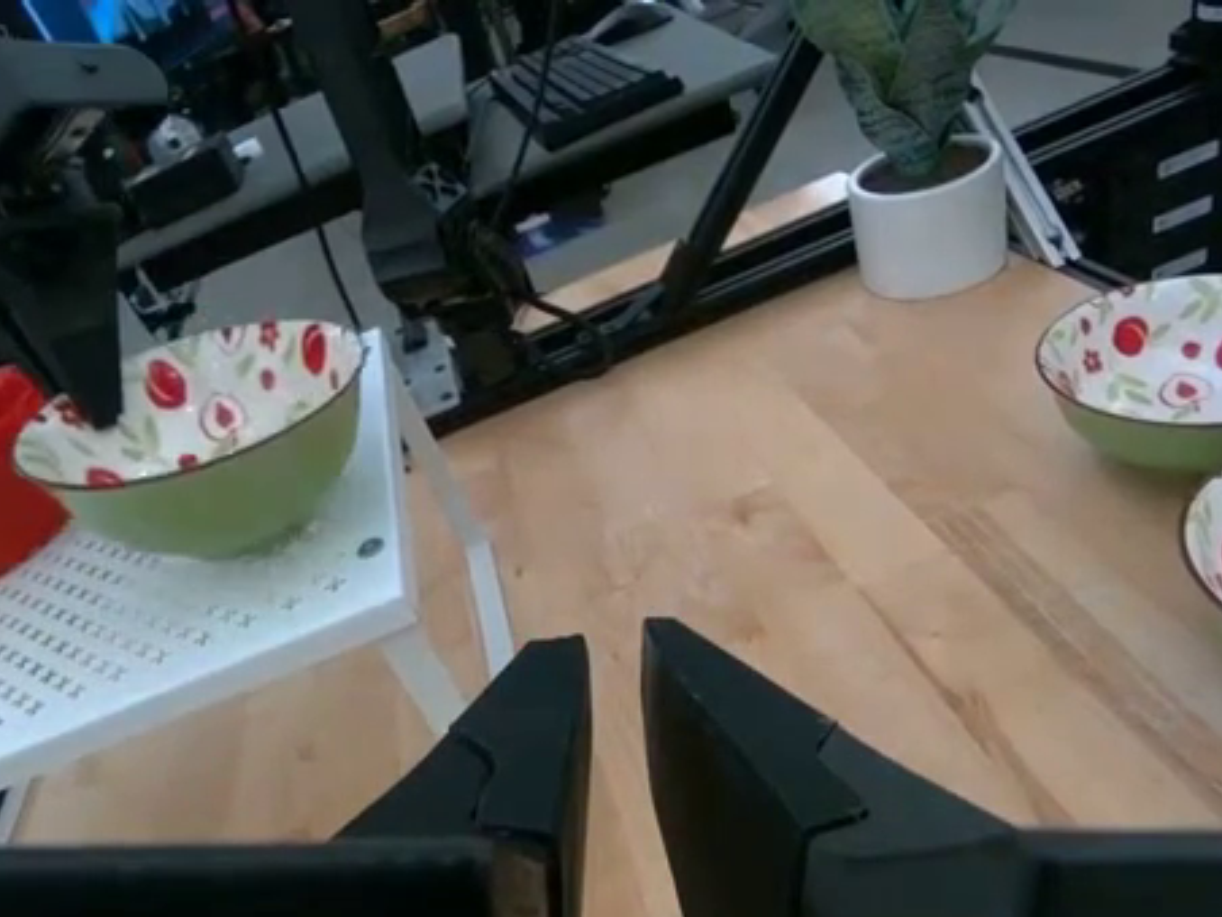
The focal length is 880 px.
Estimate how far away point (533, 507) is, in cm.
56.1
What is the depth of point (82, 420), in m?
0.320
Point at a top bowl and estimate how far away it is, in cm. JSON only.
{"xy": [198, 482], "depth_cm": 26.5}
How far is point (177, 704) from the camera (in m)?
0.282
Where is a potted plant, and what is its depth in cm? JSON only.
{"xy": [907, 44], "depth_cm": 50.7}
